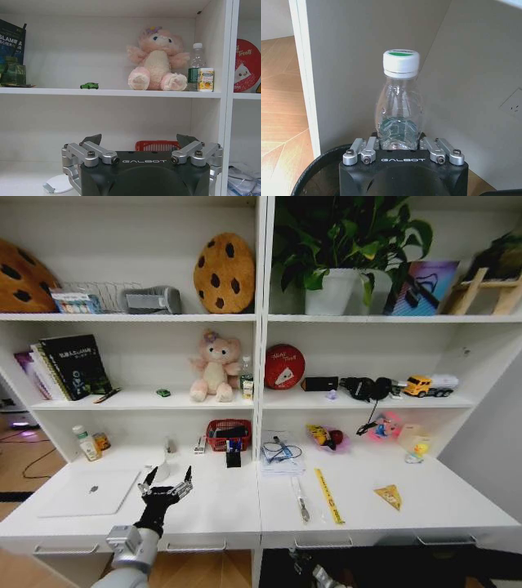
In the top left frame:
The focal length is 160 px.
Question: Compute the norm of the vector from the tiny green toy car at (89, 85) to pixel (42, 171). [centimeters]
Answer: 42.2cm

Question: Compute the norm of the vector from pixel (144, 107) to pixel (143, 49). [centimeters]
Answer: 25.6cm

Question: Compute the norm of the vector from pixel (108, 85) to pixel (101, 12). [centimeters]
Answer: 30.8cm

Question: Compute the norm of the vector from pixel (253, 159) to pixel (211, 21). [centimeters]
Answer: 66.2cm

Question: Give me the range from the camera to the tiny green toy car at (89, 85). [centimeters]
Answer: 58.0cm

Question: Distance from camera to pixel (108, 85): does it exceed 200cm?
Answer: nope

